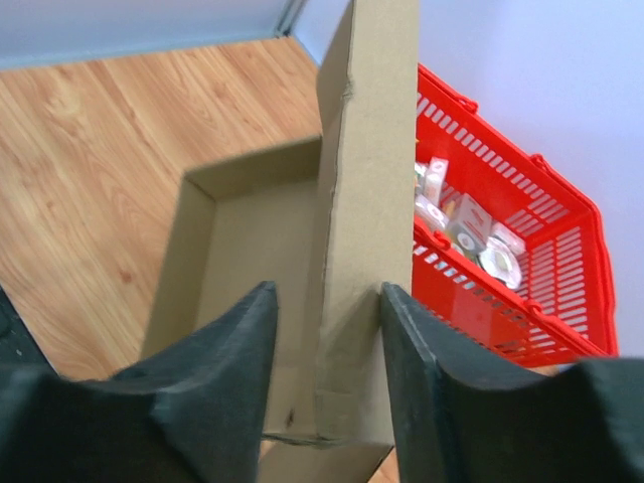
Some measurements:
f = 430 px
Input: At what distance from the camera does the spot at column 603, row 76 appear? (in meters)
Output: About 0.648 meters
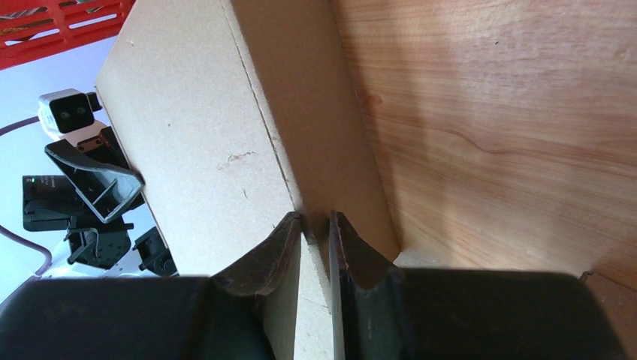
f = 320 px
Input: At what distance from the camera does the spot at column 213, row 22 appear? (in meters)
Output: About 0.136 meters
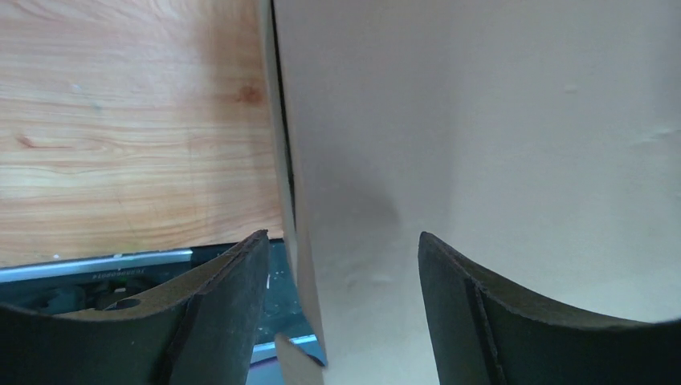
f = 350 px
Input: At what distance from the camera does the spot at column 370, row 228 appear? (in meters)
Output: About 0.162 meters
